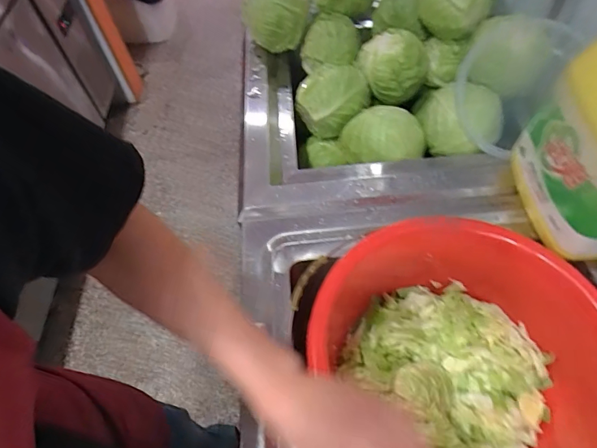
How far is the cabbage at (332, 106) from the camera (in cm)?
77.4
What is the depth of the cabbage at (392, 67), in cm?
78.1
